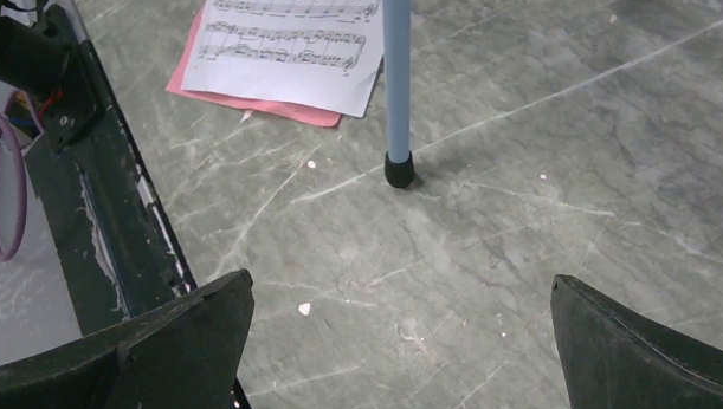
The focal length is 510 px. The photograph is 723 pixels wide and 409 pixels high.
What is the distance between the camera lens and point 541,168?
0.301 m

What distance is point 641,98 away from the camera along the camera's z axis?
0.924ft

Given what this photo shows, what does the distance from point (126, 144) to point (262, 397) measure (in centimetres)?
29.0

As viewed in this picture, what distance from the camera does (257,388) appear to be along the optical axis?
1.190 feet

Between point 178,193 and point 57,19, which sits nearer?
point 178,193

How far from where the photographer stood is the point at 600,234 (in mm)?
274

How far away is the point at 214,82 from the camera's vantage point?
0.465 metres

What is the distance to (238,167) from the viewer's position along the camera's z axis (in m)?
0.430

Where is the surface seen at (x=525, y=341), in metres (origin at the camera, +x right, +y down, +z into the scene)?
(0.093, 0.077, 0.279)

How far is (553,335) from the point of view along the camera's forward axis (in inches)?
10.71

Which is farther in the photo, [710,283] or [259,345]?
[259,345]

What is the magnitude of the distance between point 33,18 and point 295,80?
1.432ft

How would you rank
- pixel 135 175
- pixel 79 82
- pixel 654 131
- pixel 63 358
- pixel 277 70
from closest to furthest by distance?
pixel 63 358 < pixel 654 131 < pixel 277 70 < pixel 135 175 < pixel 79 82

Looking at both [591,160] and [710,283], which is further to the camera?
[591,160]

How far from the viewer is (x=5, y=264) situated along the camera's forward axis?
55.6 cm

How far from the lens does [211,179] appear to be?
1.453 ft

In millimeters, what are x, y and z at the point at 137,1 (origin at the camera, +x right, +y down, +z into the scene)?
(-233, -213, 573)

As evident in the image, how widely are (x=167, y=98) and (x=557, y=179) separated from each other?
1.215 ft

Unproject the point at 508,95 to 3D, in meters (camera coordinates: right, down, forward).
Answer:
(0.095, -0.071, 0.325)

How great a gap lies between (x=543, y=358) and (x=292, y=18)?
332 millimetres

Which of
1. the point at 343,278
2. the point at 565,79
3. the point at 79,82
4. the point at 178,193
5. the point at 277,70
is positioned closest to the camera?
the point at 565,79

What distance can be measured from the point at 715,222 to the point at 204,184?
1.220 feet

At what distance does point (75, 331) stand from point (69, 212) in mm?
118
